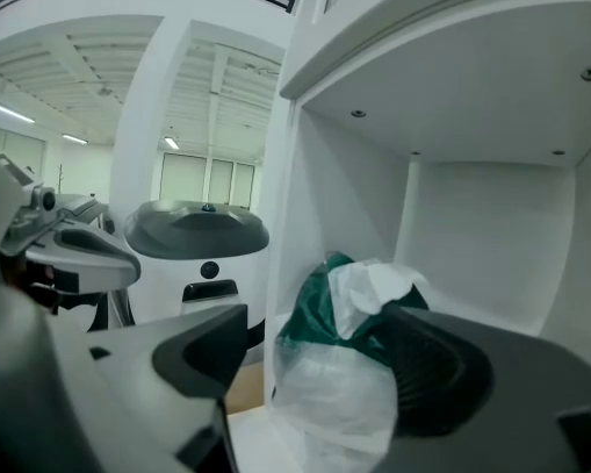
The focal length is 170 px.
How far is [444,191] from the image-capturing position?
8.55 inches

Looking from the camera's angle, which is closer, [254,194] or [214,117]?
[214,117]

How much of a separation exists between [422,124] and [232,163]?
5.370 m

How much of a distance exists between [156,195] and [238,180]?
8.212ft

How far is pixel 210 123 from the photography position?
2.820 meters

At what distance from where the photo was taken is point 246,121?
9.231 feet

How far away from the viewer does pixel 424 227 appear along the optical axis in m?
0.253

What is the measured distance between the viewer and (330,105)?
0.453 ft

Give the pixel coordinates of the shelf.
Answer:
(491, 233)

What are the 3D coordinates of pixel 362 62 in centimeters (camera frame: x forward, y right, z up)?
(7.9, 4.3, 11.5)

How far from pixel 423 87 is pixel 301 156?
0.397 feet

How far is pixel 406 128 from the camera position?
0.481 feet

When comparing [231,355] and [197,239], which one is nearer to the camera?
[231,355]

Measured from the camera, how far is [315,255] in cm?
20.1

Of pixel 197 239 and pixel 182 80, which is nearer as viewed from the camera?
pixel 197 239

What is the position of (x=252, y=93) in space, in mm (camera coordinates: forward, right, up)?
(1953, -627, 1951)

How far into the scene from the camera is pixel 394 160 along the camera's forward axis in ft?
0.758

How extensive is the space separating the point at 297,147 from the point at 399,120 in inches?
4.25
